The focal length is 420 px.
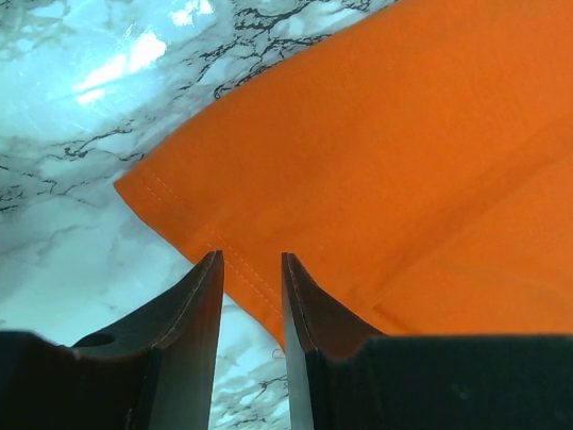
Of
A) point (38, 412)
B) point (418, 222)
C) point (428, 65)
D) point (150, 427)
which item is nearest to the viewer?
point (38, 412)

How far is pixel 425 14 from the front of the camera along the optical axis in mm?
183

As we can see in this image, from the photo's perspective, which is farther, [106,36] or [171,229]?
[171,229]

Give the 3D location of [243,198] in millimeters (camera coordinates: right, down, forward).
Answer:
(-20, -8, 197)

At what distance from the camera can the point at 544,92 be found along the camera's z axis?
207 millimetres

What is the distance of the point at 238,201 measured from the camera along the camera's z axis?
0.20m

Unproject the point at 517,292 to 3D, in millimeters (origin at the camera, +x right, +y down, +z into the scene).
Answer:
(138, 46, 253)

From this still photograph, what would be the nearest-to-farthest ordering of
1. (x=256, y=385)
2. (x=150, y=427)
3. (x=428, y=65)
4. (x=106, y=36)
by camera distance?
(x=150, y=427)
(x=106, y=36)
(x=428, y=65)
(x=256, y=385)

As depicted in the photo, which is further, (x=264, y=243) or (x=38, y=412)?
(x=264, y=243)

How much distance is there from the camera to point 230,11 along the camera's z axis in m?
0.17

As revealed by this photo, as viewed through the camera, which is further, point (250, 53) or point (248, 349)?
point (248, 349)

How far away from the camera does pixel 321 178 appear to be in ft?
0.66

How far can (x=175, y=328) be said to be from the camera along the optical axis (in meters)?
0.08

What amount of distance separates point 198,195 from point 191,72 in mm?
54

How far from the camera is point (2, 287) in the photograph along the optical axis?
0.20 meters

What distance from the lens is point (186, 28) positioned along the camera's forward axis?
0.556 ft

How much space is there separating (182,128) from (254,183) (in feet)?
0.14

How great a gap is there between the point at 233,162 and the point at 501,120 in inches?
5.27

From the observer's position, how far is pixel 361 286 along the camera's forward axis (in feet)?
0.74

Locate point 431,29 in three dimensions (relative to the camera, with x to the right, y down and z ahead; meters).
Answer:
(0.064, -0.082, 0.185)

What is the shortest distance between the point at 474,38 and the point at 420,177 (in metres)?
0.07

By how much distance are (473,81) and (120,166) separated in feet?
0.56

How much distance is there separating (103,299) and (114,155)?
76mm
